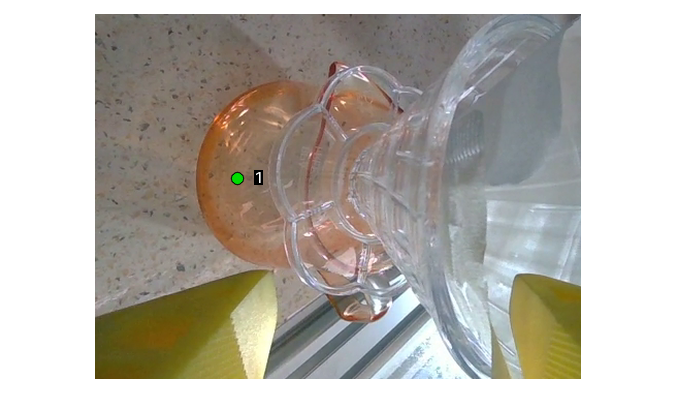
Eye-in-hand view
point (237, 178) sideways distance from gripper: Left: 8.5 cm
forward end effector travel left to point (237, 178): 11.9 cm
